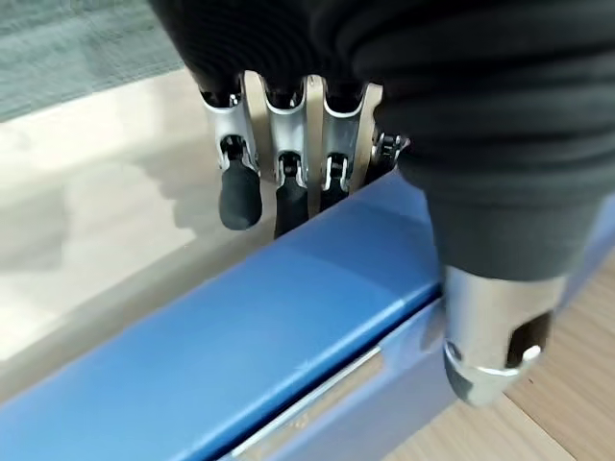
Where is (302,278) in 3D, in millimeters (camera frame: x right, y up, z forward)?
(-3, -8, 80)

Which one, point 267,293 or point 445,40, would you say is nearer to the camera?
point 445,40

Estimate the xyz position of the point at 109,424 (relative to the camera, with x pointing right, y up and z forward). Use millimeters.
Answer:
(-45, -39, 66)

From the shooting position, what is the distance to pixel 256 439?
0.219 ft

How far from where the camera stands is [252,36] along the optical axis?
0.068 meters

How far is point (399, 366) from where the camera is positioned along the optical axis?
92 millimetres

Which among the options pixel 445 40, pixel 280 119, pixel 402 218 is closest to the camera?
pixel 445 40

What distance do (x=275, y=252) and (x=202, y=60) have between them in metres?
0.054

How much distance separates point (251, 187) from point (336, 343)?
2.96 inches

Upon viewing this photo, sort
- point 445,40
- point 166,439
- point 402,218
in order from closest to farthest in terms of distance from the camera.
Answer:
point 445,40
point 166,439
point 402,218

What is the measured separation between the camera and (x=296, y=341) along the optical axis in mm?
69

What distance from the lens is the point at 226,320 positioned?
0.075 m

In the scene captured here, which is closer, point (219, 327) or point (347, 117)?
point (219, 327)

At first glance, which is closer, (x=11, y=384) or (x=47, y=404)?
(x=47, y=404)

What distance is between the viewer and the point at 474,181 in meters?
0.048

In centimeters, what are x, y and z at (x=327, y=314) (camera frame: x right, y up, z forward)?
(0.3, -1.6, 7.2)

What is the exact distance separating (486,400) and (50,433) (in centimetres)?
10.7

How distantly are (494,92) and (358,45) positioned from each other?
0.024 m

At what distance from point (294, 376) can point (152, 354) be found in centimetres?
3.6

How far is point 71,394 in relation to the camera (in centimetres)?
7.1

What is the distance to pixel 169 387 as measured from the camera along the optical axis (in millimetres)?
68

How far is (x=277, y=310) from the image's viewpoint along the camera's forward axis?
0.075 m
